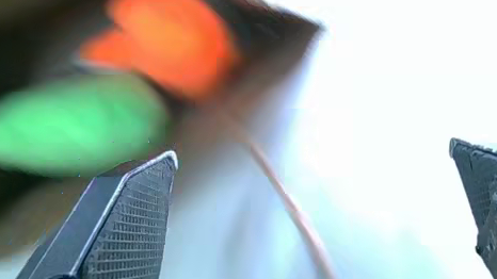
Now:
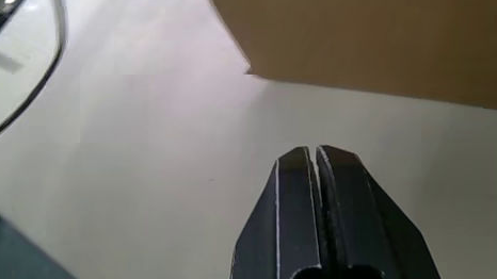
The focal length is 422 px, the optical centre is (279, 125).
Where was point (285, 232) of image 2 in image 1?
on the gripper
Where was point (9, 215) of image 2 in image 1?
out of view
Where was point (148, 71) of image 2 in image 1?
out of view
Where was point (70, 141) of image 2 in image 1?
out of view
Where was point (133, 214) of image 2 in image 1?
out of view
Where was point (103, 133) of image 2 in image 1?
out of view
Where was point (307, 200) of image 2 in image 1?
on the gripper
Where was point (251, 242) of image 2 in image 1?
on the gripper
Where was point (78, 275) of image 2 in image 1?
out of view
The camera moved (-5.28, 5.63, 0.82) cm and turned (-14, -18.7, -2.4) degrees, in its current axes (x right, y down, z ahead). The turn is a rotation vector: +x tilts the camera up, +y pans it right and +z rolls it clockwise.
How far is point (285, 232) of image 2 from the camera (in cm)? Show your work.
In image 1: it moves with the camera, so can't triangulate
Depth ≈ 6.8 cm
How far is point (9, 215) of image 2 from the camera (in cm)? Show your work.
In image 1: out of view, so can't triangulate
Depth ≈ 34.4 cm
